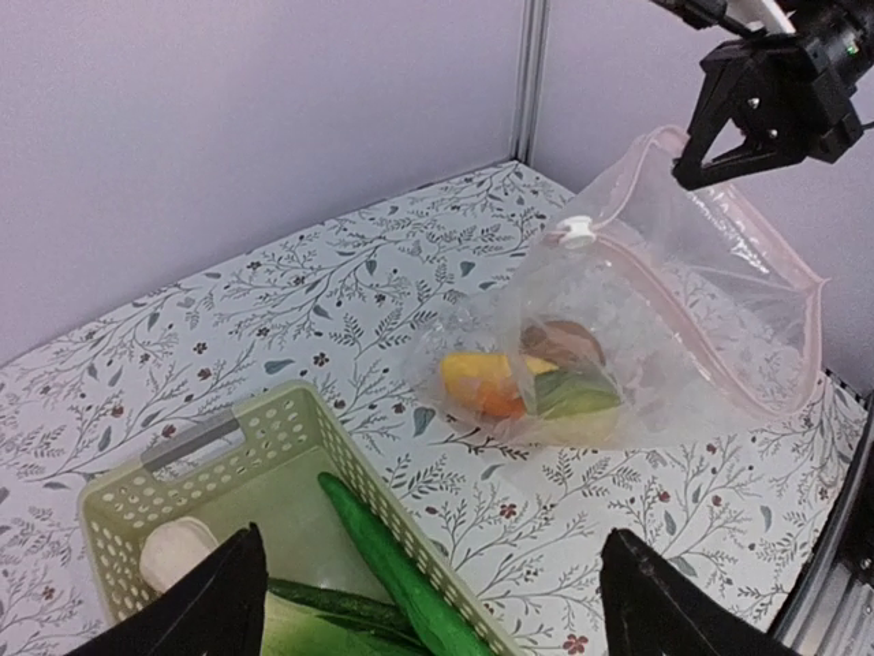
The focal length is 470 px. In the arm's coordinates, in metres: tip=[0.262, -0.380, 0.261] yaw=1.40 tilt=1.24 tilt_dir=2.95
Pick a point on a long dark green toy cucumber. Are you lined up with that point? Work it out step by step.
Long dark green toy cucumber: pixel (444, 632)
Where the gripper would land if lowered vertically: (417, 654)
Error right in the picture ≈ 0.016 m
Error up in the picture ≈ 0.010 m
Picture right, in the arm's axes = (cos(yaw), sin(yaw)) = (cos(1.40), sin(1.40)) = (0.170, 0.985)
Picture up, in the arm's axes = (-sin(yaw), cos(yaw)) = (-0.985, 0.170)
Move = error right · picture right + error up · picture up = 0.016 · (0.170, 0.985) + 0.010 · (-0.985, 0.170) = (-0.007, 0.017) m
Target = tip + move = (0.262, -0.380) + (-0.007, 0.017) = (0.255, -0.363) m
Length of the move = √((-0.007)² + 0.017²) = 0.018 m
Lined up (within 0.02 m)? 0.018 < 0.02, so yes
